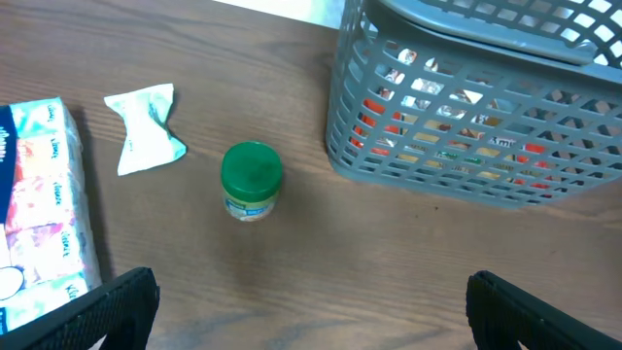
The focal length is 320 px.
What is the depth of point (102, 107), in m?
0.431
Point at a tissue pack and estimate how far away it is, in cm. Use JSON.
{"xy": [44, 214], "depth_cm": 29.9}
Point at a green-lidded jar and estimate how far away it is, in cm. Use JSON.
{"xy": [252, 182], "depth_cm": 33.2}
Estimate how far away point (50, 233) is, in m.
0.292
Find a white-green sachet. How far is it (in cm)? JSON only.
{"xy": [146, 126], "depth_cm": 37.7}
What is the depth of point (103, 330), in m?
0.073
